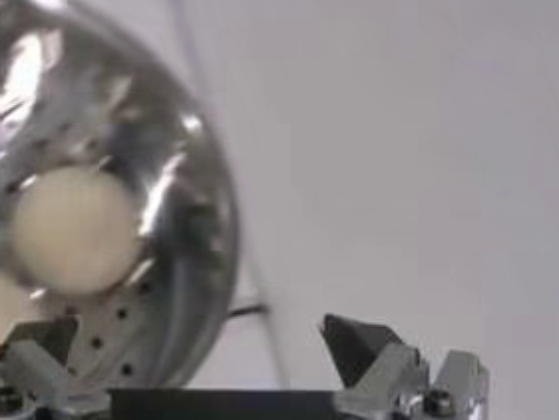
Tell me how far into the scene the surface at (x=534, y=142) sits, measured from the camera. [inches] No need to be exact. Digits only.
16
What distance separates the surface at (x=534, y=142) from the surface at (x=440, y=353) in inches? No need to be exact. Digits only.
6
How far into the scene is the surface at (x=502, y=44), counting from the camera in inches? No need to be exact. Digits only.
17
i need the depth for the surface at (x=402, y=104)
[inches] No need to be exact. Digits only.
20
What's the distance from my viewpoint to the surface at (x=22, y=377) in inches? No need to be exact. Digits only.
6
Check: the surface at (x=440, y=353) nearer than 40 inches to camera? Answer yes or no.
yes
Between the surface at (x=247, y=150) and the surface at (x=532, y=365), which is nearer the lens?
surface at (x=532, y=365)
